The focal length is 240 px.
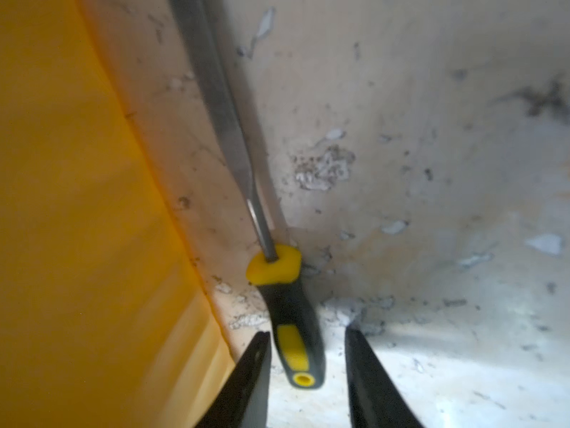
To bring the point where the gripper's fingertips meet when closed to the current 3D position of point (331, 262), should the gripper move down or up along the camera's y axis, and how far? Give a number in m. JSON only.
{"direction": "up", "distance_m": 0.035}

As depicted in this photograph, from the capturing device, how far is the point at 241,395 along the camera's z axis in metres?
0.06

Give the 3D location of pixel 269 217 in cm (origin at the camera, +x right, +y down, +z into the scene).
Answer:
(-0.4, 0.1, 7.3)

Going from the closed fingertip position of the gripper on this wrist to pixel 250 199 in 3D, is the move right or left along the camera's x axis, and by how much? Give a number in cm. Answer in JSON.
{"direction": "left", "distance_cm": 2.0}

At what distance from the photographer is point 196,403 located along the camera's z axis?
0.323ft

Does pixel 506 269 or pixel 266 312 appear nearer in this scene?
pixel 506 269

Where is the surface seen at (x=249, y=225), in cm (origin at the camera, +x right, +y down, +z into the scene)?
(-1.1, 0.3, 7.7)

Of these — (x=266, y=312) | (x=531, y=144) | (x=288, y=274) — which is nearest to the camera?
(x=531, y=144)

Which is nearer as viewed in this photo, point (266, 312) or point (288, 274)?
point (288, 274)

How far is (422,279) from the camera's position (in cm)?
6.9

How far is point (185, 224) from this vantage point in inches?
3.37

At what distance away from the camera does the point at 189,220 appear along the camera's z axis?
84mm

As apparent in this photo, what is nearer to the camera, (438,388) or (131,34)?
(131,34)

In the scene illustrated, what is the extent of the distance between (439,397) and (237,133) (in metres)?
0.12

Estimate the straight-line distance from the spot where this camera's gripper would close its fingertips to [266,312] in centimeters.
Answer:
2.2

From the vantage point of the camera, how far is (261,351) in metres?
0.08

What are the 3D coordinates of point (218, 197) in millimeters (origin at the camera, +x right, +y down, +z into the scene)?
(-20, -5, 75)

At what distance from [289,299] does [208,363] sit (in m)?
0.06

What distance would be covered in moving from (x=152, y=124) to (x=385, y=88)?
6.1 centimetres

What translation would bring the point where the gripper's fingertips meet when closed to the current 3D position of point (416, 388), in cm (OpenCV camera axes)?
(4.5, 1.9, 0.4)

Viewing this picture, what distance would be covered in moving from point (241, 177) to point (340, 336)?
6.9 centimetres

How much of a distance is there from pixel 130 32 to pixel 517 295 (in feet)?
0.38

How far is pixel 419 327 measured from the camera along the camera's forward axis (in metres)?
0.08

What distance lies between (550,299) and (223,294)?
105 mm

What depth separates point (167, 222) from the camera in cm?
8.4

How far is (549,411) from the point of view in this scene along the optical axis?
83mm

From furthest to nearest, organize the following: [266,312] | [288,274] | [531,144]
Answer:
[266,312]
[288,274]
[531,144]
